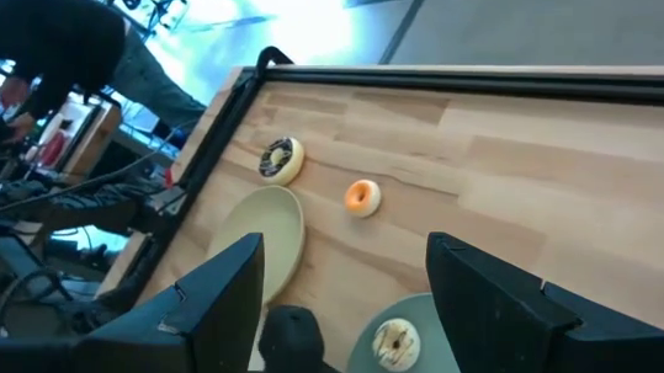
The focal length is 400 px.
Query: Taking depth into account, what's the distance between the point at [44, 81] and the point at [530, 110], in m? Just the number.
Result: 1.718
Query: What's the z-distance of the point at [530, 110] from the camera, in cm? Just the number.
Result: 43.2
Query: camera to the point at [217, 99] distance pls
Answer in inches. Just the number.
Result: 36.6
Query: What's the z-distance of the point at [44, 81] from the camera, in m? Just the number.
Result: 1.485
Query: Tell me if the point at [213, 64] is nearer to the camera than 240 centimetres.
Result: no
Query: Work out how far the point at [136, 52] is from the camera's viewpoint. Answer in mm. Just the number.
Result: 1632
